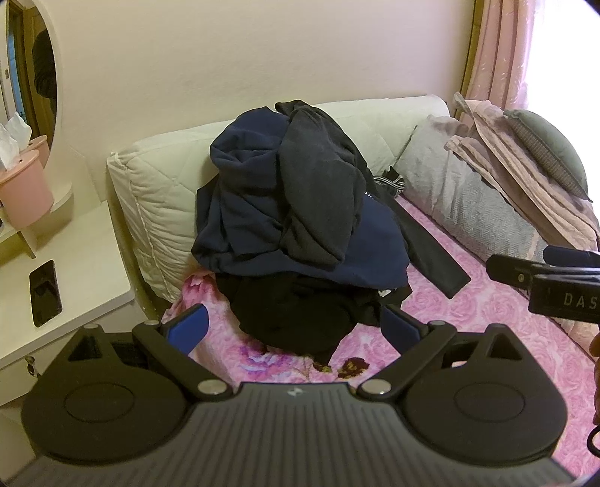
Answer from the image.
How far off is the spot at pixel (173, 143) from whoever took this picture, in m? Around 0.576 m.
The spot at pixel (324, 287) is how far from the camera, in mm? 549 mm or so.
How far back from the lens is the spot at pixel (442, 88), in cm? Around 120.5 cm.
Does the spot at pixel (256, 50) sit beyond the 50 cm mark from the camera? yes
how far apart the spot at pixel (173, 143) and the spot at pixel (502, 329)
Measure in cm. They're about 66.8 cm apart.
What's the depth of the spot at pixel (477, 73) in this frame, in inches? I'd estimate 44.8 in.
